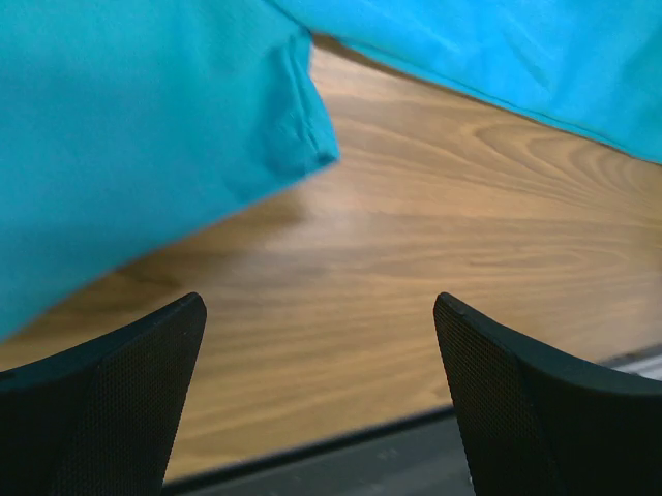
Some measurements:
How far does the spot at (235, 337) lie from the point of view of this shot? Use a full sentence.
The spot at (235, 337) has a depth from the camera of 18.0 centimeters.

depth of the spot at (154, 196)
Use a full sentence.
The distance between the lens and the spot at (154, 196) is 13.9 centimeters.

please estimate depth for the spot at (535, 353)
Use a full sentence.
The spot at (535, 353) sits 8.9 centimeters from the camera.

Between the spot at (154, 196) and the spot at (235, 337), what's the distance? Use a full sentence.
A string stretched from the spot at (154, 196) to the spot at (235, 337) would measure 7.3 centimeters.

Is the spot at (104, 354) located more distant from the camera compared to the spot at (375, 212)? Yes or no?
No

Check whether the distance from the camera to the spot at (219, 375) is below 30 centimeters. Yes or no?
Yes

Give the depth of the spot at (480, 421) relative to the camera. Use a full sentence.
The z-distance from the camera to the spot at (480, 421) is 10.5 centimeters.

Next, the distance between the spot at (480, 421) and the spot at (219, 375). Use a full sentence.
Going straight from the spot at (480, 421) to the spot at (219, 375) covers 12.1 centimeters.

